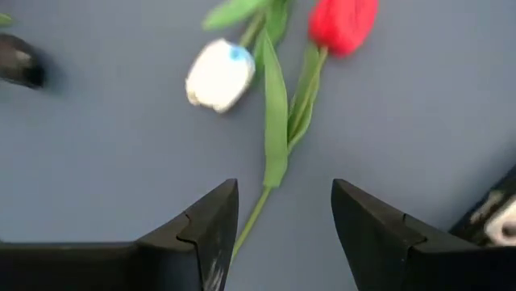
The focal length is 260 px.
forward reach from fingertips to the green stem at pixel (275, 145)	0.086 m
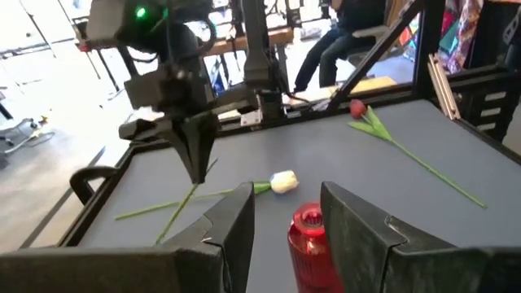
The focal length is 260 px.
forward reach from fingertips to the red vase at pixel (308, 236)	0.087 m
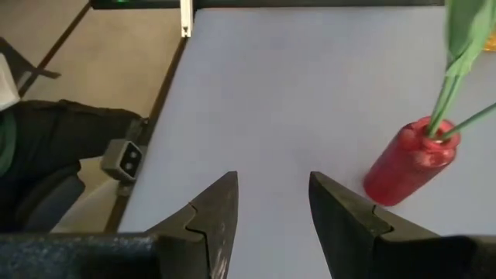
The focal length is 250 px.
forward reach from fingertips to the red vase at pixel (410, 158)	0.113 m
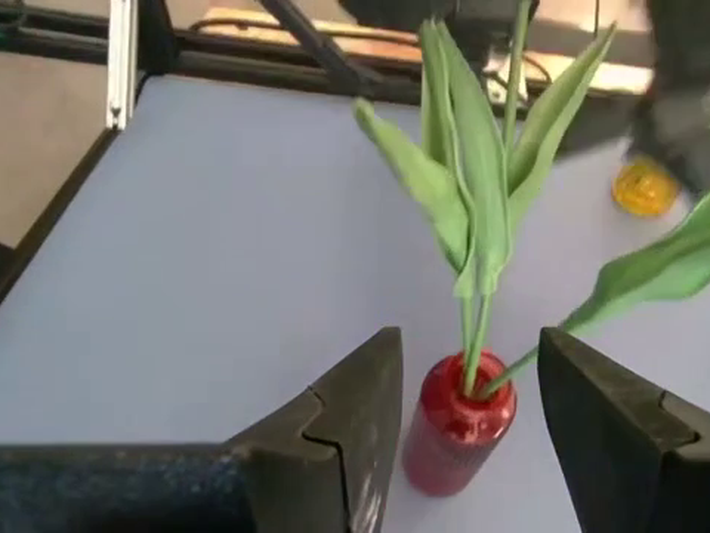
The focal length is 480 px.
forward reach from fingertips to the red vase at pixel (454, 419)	0.096 m
